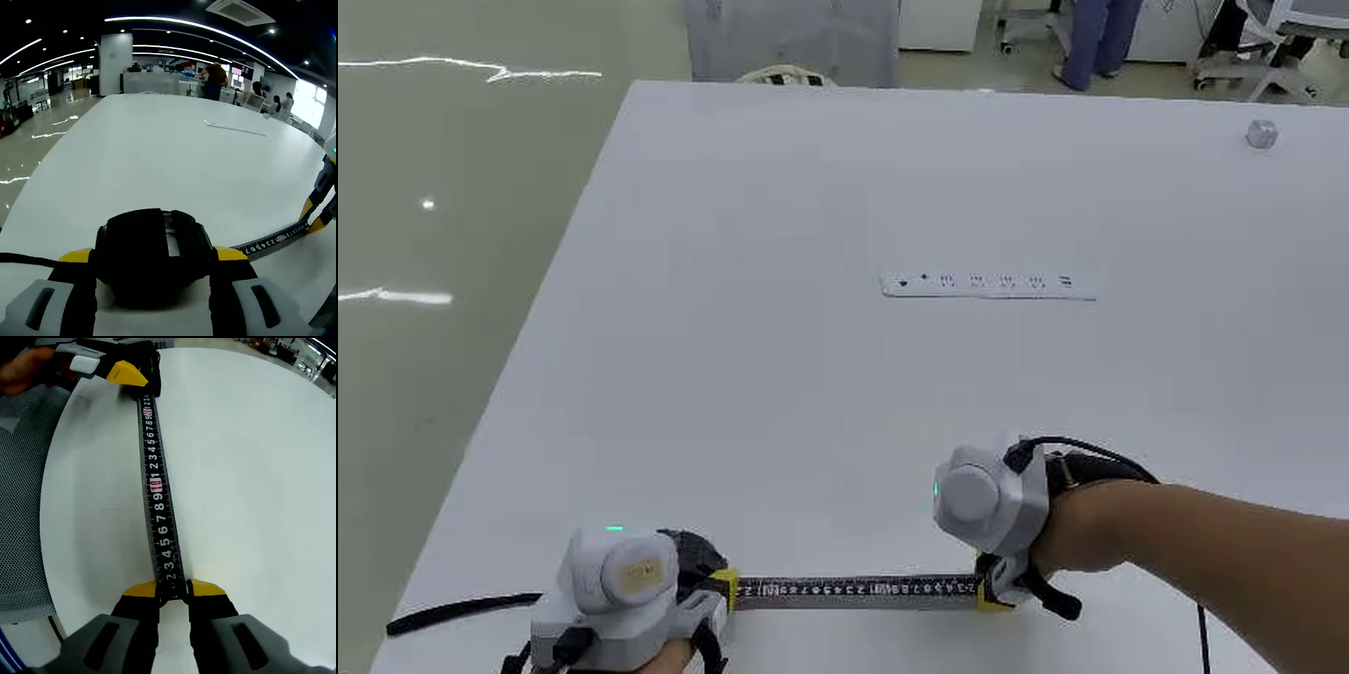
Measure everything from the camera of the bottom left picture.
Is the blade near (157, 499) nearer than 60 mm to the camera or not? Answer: no
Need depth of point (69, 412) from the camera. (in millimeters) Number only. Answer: 188
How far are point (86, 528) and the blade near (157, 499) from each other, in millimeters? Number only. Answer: 85
